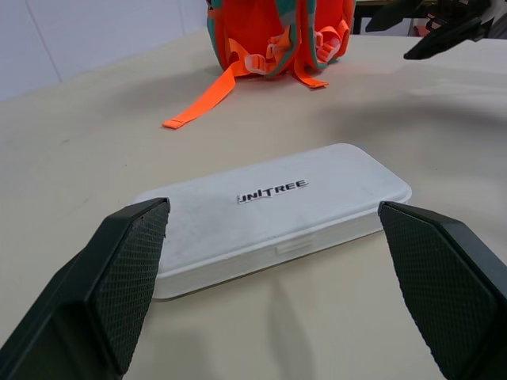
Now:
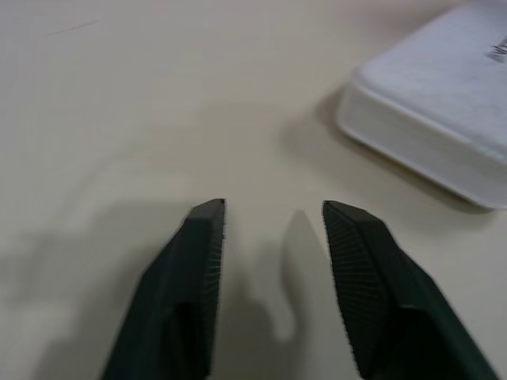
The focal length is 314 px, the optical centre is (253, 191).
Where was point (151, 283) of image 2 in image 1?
on the gripper
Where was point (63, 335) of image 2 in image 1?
out of view
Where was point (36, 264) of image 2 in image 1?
out of view
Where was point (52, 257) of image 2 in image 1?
out of view
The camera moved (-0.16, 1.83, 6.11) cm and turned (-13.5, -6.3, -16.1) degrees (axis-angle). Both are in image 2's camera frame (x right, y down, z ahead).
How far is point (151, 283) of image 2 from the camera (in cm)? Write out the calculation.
Same point in image 1: it moves with the camera, so can't triangulate
Depth ≈ 6.5 cm
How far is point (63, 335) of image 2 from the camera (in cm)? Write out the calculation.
Same point in image 1: out of view, so can't triangulate
Depth ≈ 9.8 cm
